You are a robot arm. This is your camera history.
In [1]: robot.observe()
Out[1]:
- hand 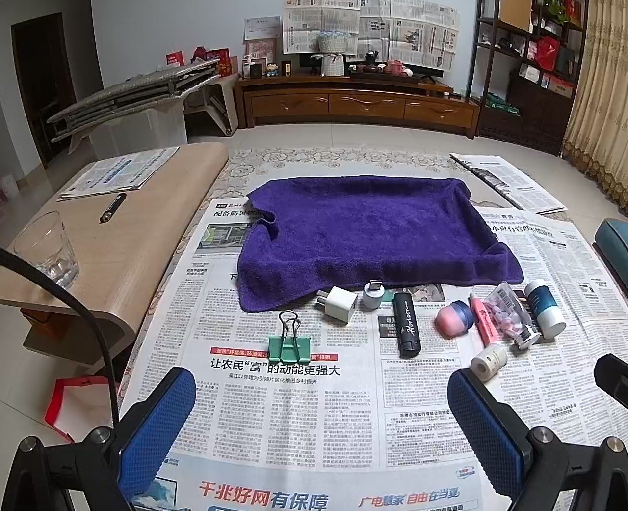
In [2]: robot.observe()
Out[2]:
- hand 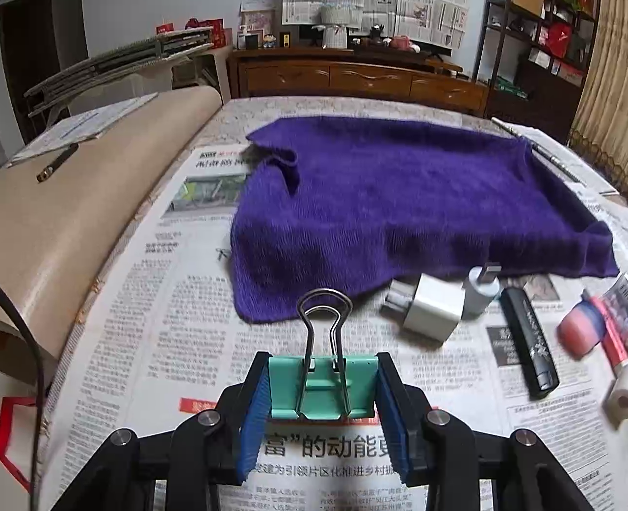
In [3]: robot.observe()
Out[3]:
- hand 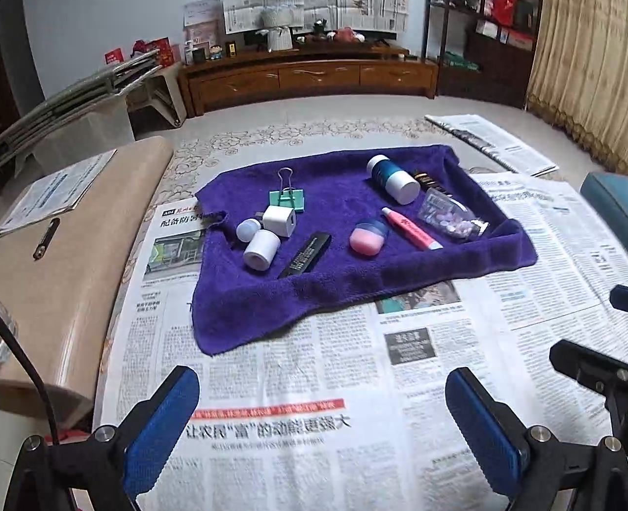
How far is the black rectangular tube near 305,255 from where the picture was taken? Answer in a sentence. That's 11.8 inches.
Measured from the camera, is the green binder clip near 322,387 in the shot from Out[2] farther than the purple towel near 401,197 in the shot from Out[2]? No
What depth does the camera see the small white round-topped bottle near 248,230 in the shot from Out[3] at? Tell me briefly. Roughly 12.4 inches from the viewpoint.
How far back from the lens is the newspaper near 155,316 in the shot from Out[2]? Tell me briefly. Roughly 6.8 inches.
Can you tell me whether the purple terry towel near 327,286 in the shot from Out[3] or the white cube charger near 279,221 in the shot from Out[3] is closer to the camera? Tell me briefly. the purple terry towel
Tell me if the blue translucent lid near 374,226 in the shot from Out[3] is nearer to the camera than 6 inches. No
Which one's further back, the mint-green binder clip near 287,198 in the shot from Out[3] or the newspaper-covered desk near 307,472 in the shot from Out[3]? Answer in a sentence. The mint-green binder clip is more distant.
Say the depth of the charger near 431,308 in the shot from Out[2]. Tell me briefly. Close to 5.9 inches.
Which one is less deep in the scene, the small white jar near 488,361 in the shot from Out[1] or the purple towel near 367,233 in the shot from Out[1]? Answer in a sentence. It looks like the small white jar is nearer.
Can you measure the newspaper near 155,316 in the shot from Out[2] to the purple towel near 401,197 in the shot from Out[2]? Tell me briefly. Roughly 8.6 inches in a straight line.
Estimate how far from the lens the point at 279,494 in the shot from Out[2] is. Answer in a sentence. That's 4.1 inches.
